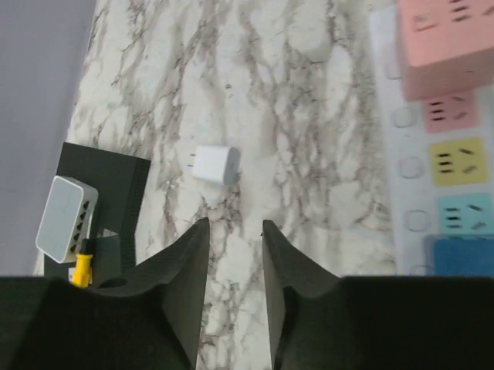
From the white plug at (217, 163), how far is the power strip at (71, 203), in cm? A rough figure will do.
Estimated: 21 centimeters.
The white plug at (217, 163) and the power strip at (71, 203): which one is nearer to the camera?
I'd say the white plug.
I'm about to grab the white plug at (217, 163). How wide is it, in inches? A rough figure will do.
roughly 2 inches
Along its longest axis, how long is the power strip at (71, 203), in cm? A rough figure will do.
Around 11 centimeters long.
